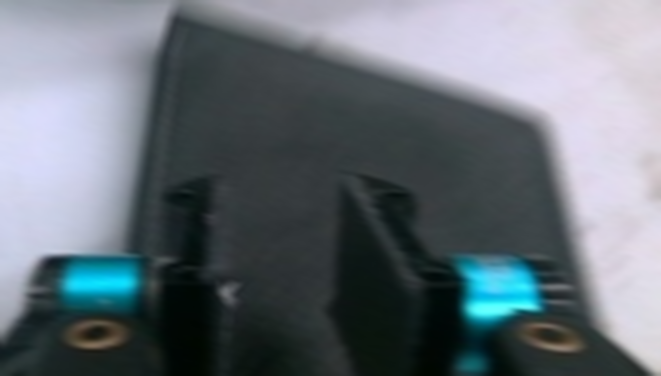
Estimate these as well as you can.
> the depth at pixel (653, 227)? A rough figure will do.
207 millimeters.
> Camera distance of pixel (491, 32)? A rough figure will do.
231 millimeters.
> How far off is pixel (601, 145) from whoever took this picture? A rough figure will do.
221 millimeters.
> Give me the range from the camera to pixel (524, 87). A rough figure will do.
221 millimeters.
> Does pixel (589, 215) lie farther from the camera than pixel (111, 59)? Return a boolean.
True
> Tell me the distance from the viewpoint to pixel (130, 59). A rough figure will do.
155 millimeters.
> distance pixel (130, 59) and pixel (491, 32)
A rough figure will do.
127 millimeters.
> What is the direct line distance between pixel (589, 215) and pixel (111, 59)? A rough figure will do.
136 millimeters.
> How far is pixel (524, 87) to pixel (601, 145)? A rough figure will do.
29 millimeters.
